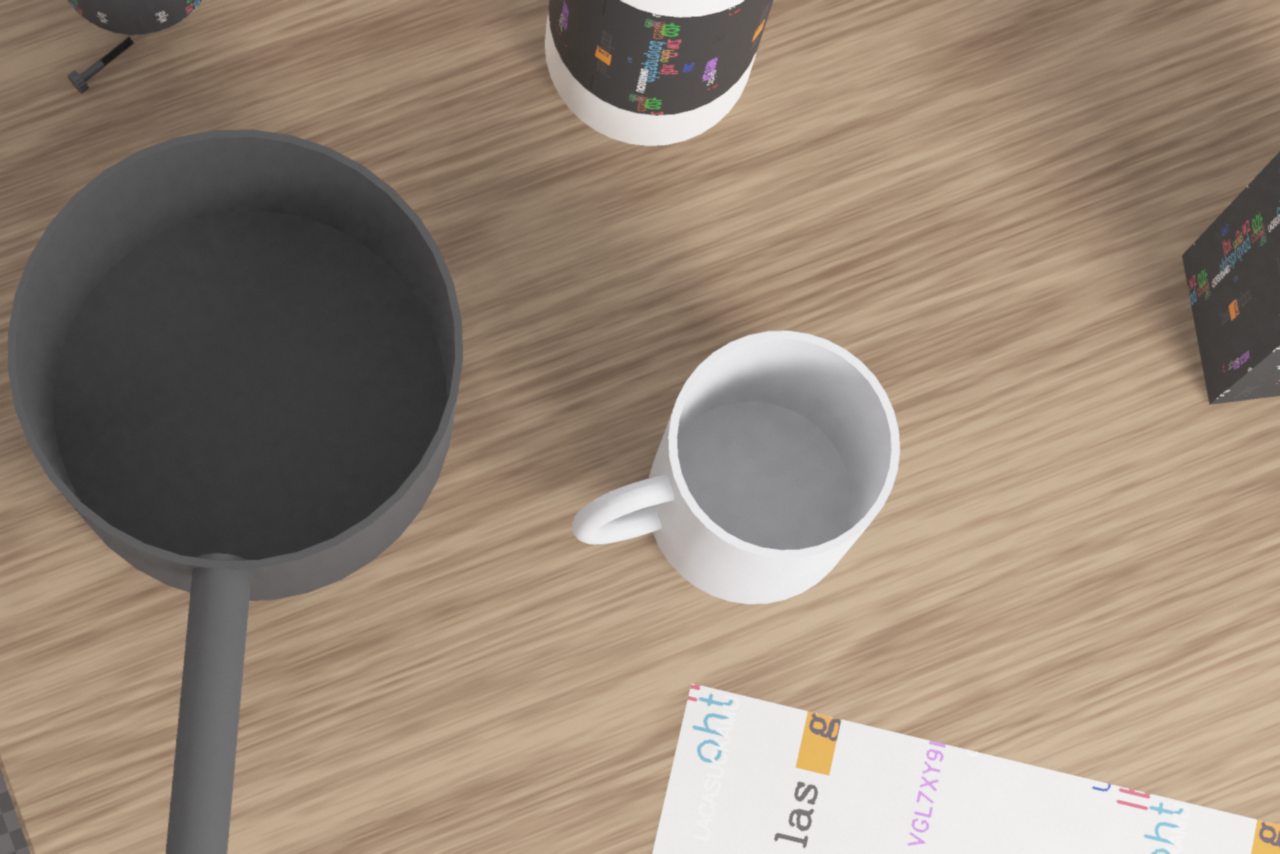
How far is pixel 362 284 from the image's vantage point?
119.2 centimetres

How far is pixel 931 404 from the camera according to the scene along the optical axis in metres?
1.203

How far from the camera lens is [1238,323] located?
1157mm

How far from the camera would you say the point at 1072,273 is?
121.9 cm

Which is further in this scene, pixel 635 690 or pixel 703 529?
pixel 635 690

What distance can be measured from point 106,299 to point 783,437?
0.282 m

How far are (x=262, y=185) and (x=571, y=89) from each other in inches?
5.27

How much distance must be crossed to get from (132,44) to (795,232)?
0.940ft

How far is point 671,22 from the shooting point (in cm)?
107.3

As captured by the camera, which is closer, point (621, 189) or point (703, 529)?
point (703, 529)

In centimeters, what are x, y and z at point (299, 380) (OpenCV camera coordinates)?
(-13.8, -1.9, 118.2)

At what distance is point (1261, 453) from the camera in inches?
47.57

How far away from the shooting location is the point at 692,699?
1.169 m

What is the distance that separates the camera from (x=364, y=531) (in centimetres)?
108.6

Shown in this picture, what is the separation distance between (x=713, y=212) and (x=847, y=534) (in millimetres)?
195

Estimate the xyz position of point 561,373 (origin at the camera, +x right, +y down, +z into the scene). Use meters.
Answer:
(-0.032, -0.022, 1.194)

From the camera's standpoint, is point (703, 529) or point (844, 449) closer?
point (703, 529)
